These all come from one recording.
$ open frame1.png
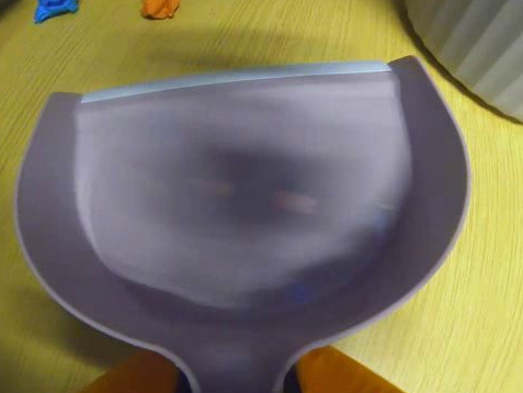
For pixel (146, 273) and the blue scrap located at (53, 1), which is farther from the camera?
the blue scrap located at (53, 1)
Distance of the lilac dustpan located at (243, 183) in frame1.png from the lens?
16.5 cm
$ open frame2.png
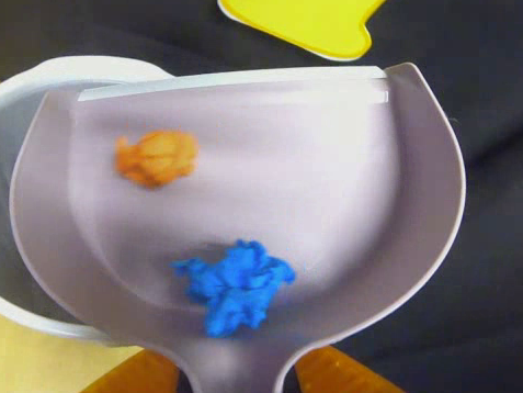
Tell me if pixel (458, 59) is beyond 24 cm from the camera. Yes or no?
yes
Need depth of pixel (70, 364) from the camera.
29.6 cm
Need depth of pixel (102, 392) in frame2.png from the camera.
8.5 cm
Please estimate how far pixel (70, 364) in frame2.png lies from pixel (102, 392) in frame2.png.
29.5 cm
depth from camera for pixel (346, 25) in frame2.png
30.0 cm
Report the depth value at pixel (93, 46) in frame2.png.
35.0 cm
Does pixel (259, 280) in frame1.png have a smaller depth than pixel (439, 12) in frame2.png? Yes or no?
yes
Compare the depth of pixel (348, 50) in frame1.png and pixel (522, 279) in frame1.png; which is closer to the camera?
pixel (522, 279) in frame1.png
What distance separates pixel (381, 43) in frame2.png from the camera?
31.6 cm
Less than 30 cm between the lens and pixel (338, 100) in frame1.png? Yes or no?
yes
